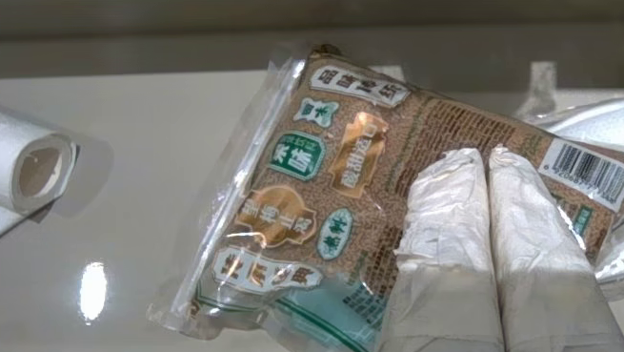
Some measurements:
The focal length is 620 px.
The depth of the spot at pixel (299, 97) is 0.434 meters.
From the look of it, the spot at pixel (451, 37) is 0.464 meters from the camera.
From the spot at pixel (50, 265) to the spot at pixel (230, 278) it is 0.172 meters.
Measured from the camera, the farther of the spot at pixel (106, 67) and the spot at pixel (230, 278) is the spot at pixel (106, 67).
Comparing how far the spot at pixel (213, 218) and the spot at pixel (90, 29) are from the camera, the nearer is the spot at pixel (213, 218).
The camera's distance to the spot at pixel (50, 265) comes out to 0.505 meters.
